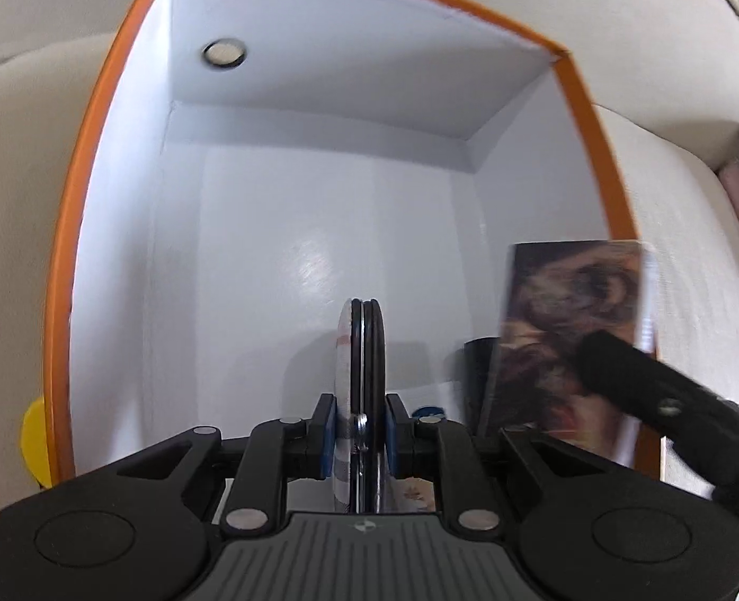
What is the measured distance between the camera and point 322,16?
0.155 meters

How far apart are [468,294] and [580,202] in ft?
0.283

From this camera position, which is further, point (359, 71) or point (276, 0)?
point (359, 71)

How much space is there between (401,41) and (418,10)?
0.022 m

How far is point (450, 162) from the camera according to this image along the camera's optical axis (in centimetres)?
25.2

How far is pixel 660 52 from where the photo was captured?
0.306 m

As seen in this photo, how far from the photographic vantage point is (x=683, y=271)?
31.7cm

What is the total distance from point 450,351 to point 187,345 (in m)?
0.141

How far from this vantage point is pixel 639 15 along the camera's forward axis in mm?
272

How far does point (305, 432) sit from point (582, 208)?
0.180 meters

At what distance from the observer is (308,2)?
145 mm

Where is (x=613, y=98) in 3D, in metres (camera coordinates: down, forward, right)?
(-0.247, 0.372, 0.301)

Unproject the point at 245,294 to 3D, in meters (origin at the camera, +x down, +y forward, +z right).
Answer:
(-0.003, 0.192, -0.062)

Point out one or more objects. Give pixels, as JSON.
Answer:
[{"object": "open orange-rimmed cardboard box", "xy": [71, 252]}, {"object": "beige sofa", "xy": [2, 167]}]

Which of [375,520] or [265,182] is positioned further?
[265,182]

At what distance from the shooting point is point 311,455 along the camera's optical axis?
90 millimetres

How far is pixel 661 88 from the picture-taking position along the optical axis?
0.349 meters

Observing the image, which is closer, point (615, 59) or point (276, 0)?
point (276, 0)
